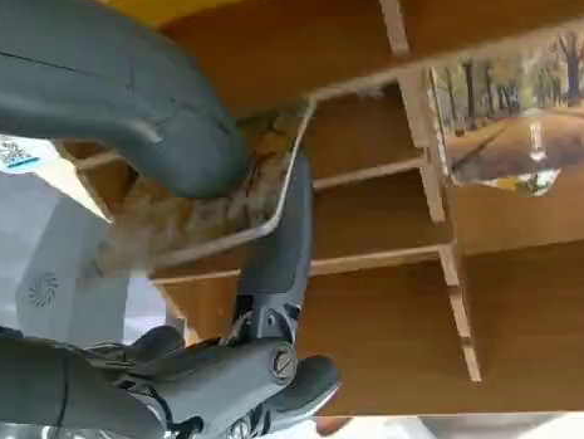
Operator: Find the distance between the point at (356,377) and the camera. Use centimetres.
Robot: The camera sees the point at (356,377) at a depth of 22.3 cm.
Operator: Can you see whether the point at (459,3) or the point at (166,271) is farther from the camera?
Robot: As for the point at (459,3) and the point at (166,271), the farther away is the point at (166,271).
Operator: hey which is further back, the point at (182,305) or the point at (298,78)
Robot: Between the point at (182,305) and the point at (298,78), the object deeper in the scene is the point at (182,305).
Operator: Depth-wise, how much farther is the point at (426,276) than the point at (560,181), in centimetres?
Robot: The distance from the camera to the point at (426,276) exceeds that to the point at (560,181) by 3.2 cm.
